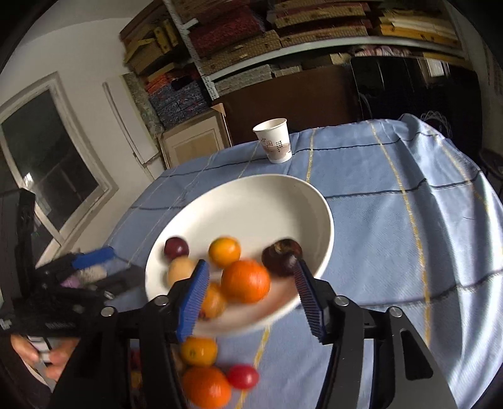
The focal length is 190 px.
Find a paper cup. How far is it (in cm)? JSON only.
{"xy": [271, 132], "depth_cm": 35.5}
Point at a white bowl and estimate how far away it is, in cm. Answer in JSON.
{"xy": [261, 209], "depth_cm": 29.8}
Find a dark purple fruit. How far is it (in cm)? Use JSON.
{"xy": [175, 247], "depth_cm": 25.0}
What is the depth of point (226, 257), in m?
0.21
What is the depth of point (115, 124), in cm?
109.6
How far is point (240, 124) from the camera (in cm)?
120.0
